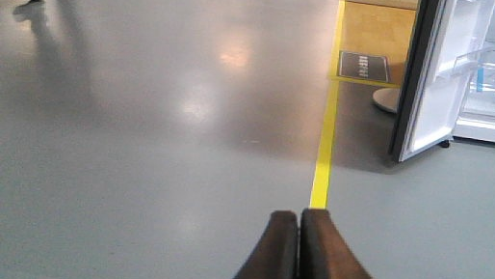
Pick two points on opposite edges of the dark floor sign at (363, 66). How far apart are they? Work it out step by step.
True size: about 29.1 cm
Endpoints: (339, 63), (388, 70)
Size in the image = sqrt((388 - 339)^2 + (70 - 63)^2) = 49 px
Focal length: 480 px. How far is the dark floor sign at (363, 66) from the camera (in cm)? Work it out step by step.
Distance from the camera = focal length * true size / size in the image = 480 * 29.1 / 49 = 285.1 cm
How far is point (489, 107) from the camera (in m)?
2.059
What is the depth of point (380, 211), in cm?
159.4
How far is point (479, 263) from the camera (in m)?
1.427
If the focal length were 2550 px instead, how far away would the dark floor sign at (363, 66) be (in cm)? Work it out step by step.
Distance from the camera = focal length * true size / size in the image = 2550 * 29.1 / 49 = 1514.4 cm
